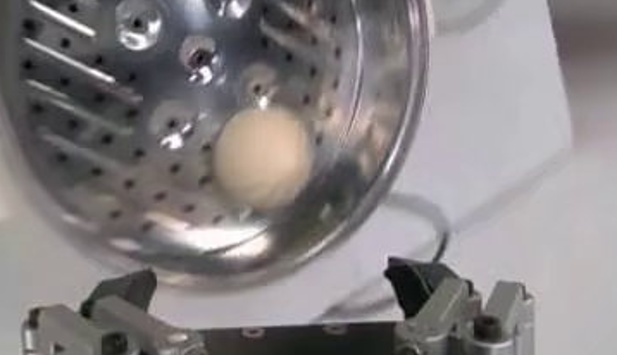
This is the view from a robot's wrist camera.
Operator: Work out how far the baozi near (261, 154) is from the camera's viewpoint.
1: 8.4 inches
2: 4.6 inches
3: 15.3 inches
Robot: 3
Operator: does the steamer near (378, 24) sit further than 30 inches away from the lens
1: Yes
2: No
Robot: 2
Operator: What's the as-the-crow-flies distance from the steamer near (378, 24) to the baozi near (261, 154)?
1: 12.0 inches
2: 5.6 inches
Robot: 2
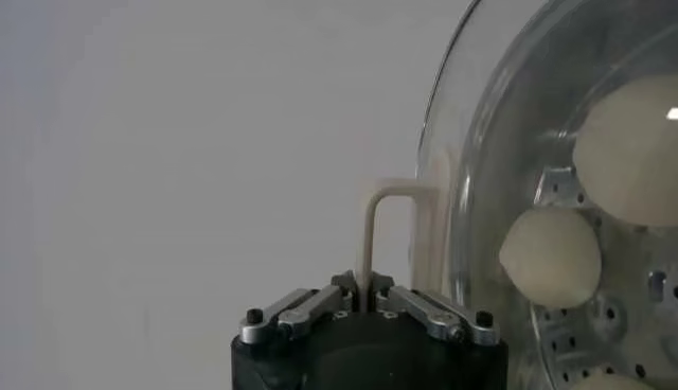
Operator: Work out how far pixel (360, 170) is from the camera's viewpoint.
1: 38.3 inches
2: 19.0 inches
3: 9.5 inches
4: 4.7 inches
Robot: 2
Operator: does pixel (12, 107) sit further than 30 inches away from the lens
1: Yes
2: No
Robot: 2
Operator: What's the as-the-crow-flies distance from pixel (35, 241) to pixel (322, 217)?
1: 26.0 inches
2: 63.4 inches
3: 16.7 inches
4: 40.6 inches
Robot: 3
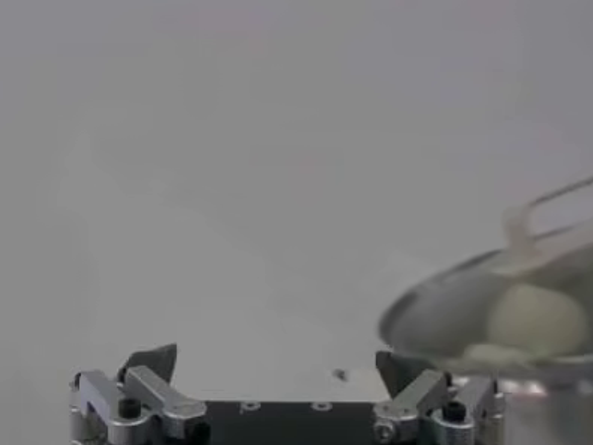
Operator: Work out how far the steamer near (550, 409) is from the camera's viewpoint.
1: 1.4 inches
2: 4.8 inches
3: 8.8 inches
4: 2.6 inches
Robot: 3
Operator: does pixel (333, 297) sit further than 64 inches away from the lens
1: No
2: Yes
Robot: 1
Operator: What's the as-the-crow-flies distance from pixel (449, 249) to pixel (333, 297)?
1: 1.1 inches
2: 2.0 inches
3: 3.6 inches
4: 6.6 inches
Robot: 4
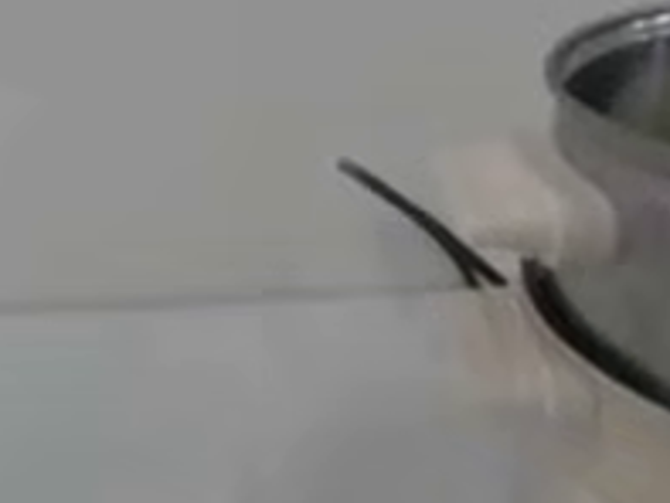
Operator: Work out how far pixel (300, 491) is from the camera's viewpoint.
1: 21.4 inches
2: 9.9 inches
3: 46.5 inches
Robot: 1
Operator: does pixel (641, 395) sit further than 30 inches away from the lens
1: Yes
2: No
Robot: 2
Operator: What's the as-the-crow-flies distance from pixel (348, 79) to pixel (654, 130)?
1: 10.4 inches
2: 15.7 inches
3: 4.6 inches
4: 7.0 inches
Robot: 1
